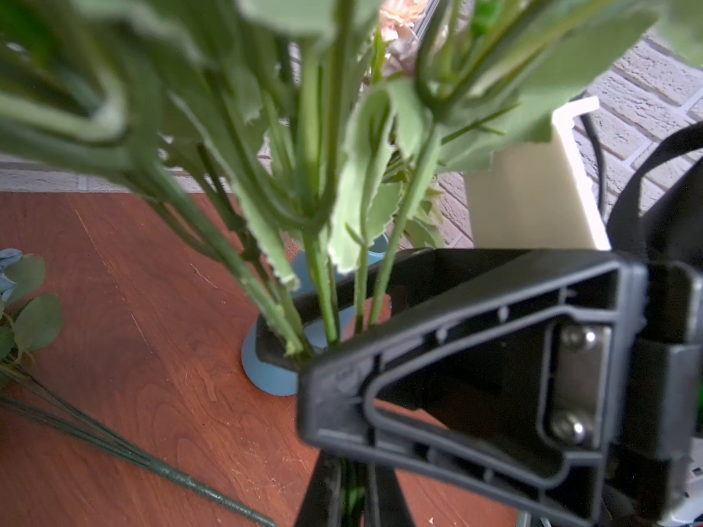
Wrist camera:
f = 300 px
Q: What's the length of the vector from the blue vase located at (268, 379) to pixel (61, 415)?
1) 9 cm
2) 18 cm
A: 2) 18 cm
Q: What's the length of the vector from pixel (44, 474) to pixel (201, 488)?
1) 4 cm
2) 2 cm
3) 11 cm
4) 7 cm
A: 3) 11 cm
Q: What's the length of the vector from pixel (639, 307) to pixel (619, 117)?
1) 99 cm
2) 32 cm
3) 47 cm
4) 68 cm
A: 4) 68 cm
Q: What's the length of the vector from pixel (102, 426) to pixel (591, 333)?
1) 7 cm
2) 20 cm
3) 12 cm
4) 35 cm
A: 4) 35 cm
